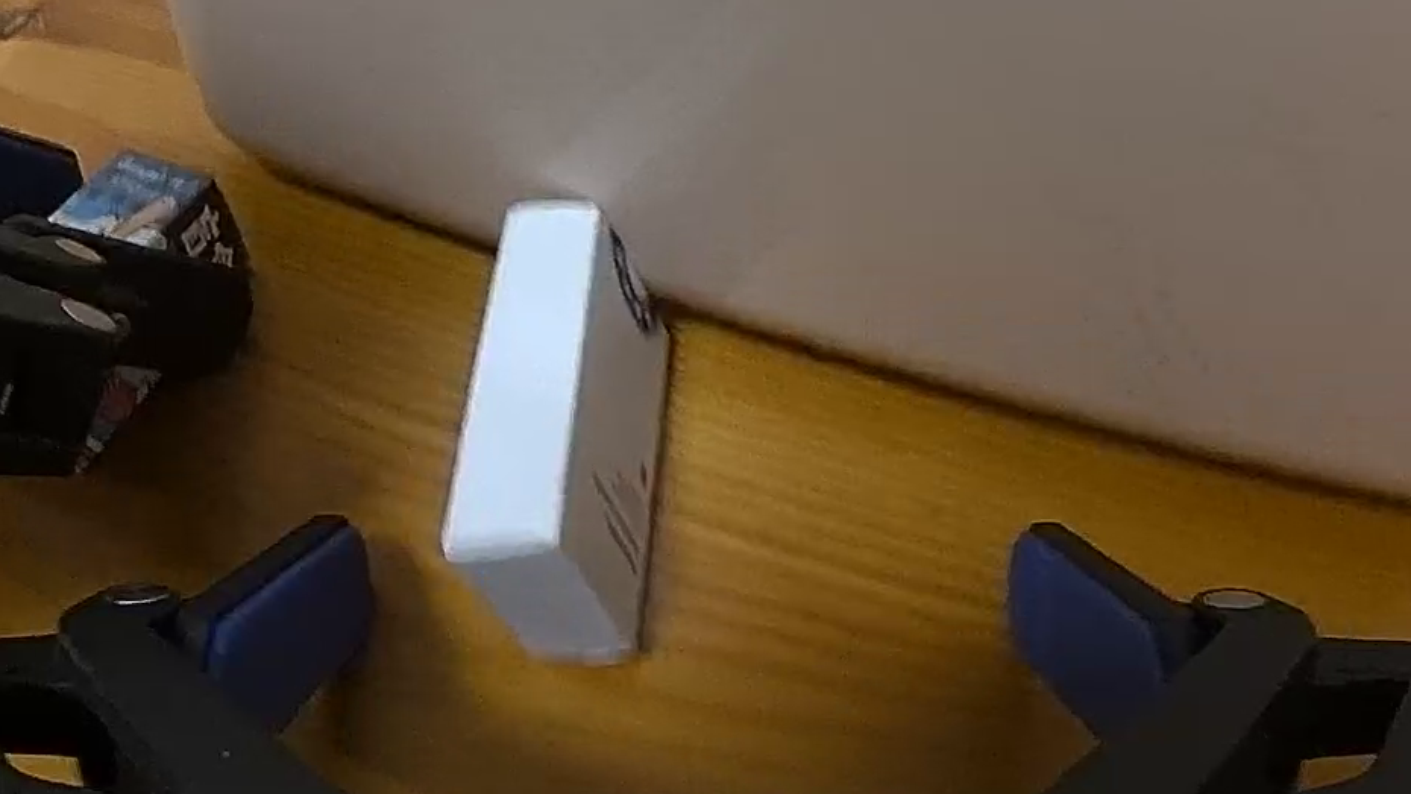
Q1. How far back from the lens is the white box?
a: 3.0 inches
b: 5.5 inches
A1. b

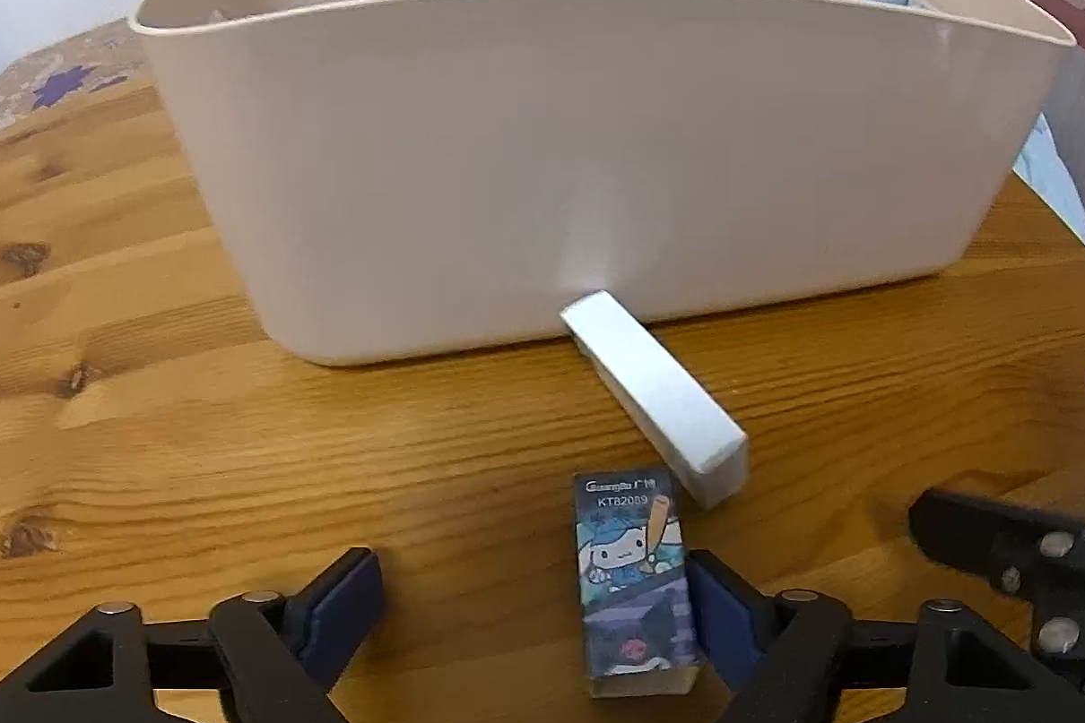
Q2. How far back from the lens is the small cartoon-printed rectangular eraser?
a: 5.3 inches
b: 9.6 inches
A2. a

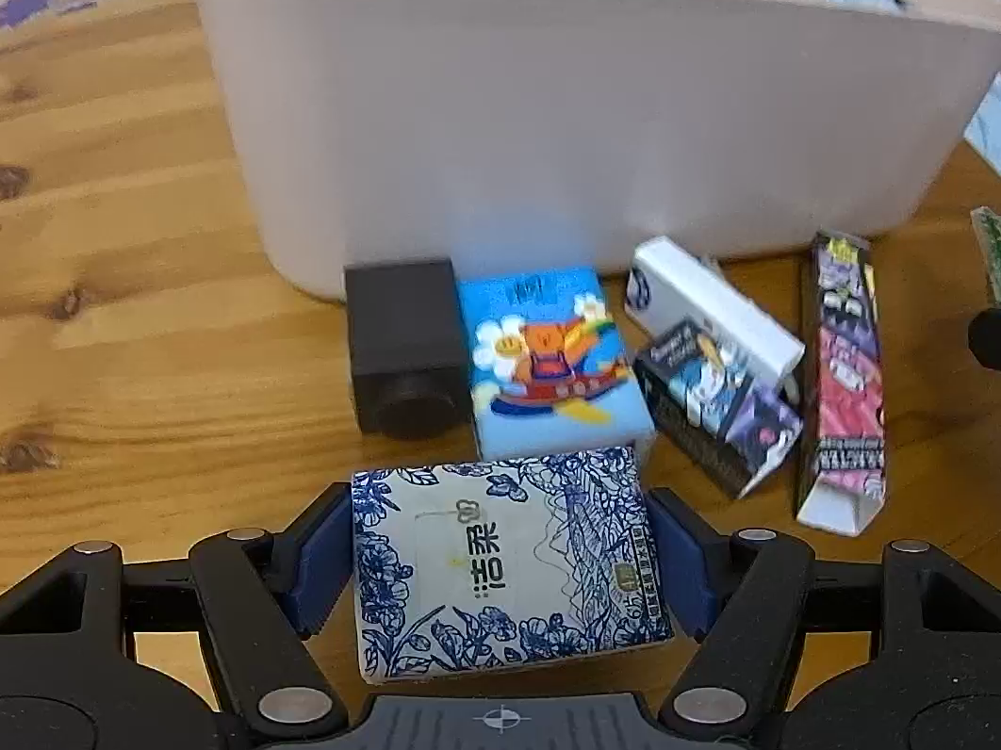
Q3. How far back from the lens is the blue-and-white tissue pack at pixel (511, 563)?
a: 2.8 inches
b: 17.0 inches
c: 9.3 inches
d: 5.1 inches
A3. d

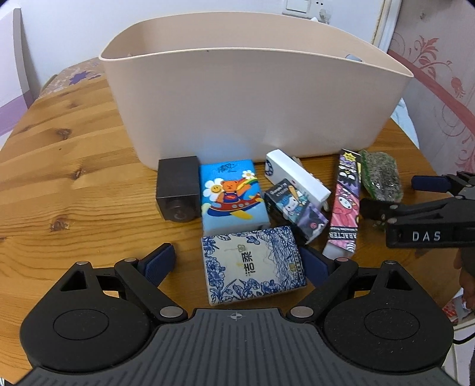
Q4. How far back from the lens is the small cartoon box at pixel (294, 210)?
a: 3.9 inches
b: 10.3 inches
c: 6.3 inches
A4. c

